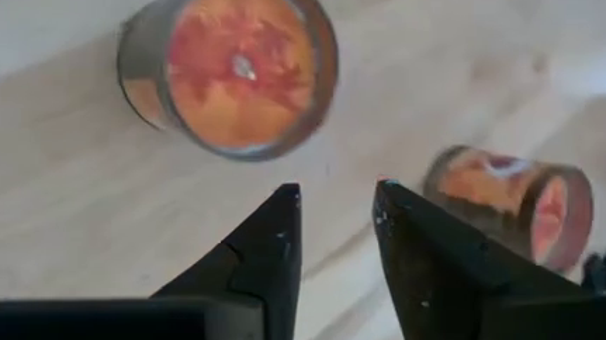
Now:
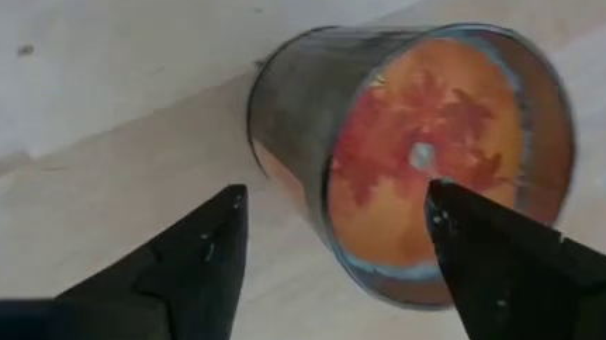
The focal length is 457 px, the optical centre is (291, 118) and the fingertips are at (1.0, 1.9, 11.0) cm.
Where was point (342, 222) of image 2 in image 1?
[187, 113]
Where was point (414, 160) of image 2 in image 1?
[237, 69]
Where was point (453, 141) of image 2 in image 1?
[264, 55]
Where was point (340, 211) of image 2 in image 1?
[185, 105]
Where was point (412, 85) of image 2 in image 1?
[228, 15]
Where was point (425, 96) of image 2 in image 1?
[239, 23]
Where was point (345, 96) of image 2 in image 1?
[170, 14]
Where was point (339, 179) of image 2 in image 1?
[179, 81]
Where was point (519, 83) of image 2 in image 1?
[304, 15]
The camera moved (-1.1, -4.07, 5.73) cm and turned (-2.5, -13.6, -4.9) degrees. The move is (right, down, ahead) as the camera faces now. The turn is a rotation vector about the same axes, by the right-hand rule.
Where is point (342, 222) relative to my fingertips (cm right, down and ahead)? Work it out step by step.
Same point in image 1: (187, 113)
Lens distortion: small
Without the rotation = (187, 113) rotated by (2.5, 13.6, 4.9) degrees = (299, 89)
Parallax in y = 89 - 222 = -133 px
Pixels from centre = 89 - 118 = -29 px
Depth = (focal length * move down - pixels from centre * move ahead) / parallax = (457 * (-4.07) - (-29) * 5.73) / (-133) = (-1859.99 - (-166.17)) / (-133) = -1693.82 / (-133) = 12.7 cm
Right of the camera = (x - centre x) * depth / focal length = (342 - 291) * 12.7 / 457 = 1.4 cm
Down from the camera = (y - centre y) * depth / focal length = (222 - 118) * 12.7 / 457 = 2.9 cm
From the fingertips = (right, down, depth) - fingertips = (1.4, 2.9, 12.7) - (1.0, 1.9, 11.0) = (0.4, 1.0, 1.7) cm
If I closed now, would that point be between the fingertips? maybe
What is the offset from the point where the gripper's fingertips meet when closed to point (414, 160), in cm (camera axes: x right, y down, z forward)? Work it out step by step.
Same point in image 1: (237, 69)
Lens distortion: small
Without the rotation = (237, 69) rotated by (2.5, 13.6, 4.9) degrees = (351, 49)
Parallax in y = 49 - 160 = -111 px
Pixels from centre = 49 - 118 = -69 px
Depth = (focal length * move down - pixels from centre * move ahead) / parallax = (457 * (-4.07) - (-69) * 5.73) / (-111) = (-1859.99 - (-395.37)) / (-111) = -1464.62 / (-111) = 13.2 cm
Right of the camera = (x - centre x) * depth / focal length = (414 - 291) * 13.2 / 457 = 3.6 cm
Down from the camera = (y - centre y) * depth / focal length = (160 - 118) * 13.2 / 457 = 1.2 cm
From the fingertips = (right, down, depth) - fingertips = (3.6, 1.2, 13.2) - (1.0, 1.9, 11.0) = (2.6, -0.7, 2.2) cm
If I closed now, would that point be between the fingertips? no
